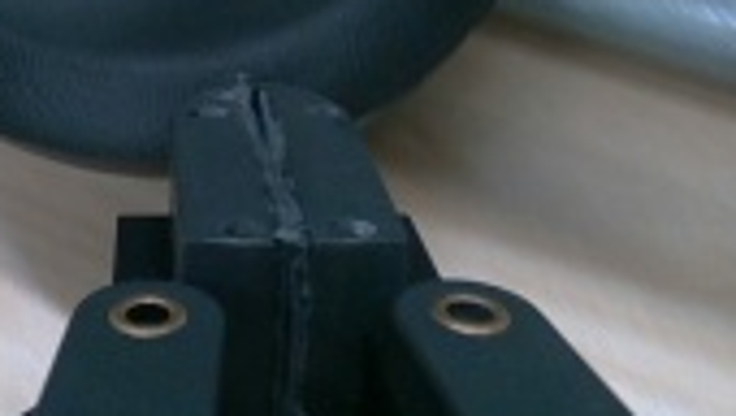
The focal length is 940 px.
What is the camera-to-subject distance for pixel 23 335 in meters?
0.133

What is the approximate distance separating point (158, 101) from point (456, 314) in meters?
0.043

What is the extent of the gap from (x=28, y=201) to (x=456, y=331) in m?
0.092

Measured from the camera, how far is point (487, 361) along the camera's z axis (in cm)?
7.2

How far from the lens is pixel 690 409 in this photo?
5.22 inches

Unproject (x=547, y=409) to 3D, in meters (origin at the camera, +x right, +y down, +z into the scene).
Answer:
(0.011, 0.013, 0.067)

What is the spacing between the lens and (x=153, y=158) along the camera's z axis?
9.8 centimetres

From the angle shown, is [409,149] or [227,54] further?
[409,149]

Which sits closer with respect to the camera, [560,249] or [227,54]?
[227,54]

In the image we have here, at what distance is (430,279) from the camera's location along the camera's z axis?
0.275ft

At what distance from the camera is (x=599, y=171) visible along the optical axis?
0.149 m

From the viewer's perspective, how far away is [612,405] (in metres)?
0.068

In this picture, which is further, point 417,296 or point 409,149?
point 409,149

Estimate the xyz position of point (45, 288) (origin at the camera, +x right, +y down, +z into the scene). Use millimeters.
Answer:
(-48, 12, 136)

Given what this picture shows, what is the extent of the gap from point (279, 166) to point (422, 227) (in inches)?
2.28

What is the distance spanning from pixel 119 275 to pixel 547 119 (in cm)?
8.6

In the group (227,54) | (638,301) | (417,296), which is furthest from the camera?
(638,301)

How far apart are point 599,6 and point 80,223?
0.292 ft

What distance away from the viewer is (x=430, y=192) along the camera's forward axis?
146 mm

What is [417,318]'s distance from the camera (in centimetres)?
7.6

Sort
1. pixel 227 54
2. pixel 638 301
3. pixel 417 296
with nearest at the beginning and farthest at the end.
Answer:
pixel 417 296, pixel 227 54, pixel 638 301

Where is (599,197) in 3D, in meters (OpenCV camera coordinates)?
(0.033, -0.002, 0.147)
